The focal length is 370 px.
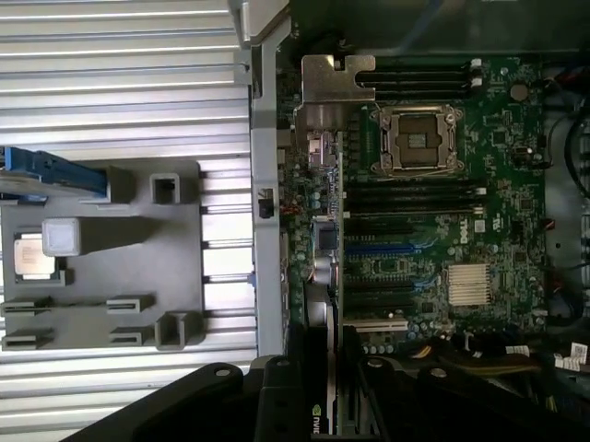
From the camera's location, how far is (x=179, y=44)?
1.325 ft

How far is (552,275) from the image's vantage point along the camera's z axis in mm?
401

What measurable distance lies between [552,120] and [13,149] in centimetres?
51.4

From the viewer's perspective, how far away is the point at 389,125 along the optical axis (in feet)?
1.272

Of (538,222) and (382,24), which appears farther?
(538,222)

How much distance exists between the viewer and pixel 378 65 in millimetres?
387

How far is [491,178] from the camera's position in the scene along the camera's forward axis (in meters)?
0.396

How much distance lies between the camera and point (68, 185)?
0.312 meters

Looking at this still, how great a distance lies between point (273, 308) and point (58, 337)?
0.304 m

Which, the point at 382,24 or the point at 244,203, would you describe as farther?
the point at 244,203

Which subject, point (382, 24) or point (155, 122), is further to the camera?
point (155, 122)

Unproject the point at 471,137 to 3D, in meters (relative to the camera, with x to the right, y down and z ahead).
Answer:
(0.191, -0.095, 0.393)

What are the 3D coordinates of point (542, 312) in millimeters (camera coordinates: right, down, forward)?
(274, 97, 399)

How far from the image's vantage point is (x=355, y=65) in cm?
14.4

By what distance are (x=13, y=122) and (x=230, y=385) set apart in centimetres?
45.3

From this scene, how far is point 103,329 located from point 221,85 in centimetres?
30.2

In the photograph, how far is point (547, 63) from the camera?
395 millimetres
